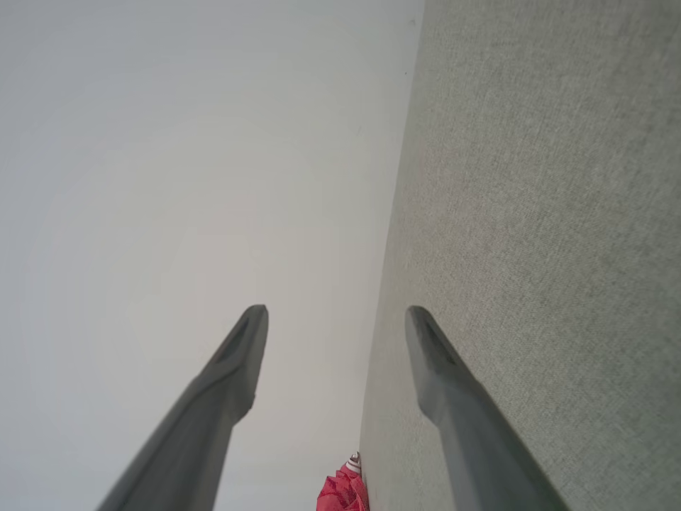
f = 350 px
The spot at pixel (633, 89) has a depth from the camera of 0.12 meters.
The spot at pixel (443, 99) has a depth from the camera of 0.26 meters.
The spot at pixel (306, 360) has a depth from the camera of 0.82 meters.
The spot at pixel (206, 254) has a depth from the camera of 0.66 meters.
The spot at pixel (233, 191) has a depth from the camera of 0.61 meters.
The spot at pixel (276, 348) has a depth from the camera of 0.79 meters.
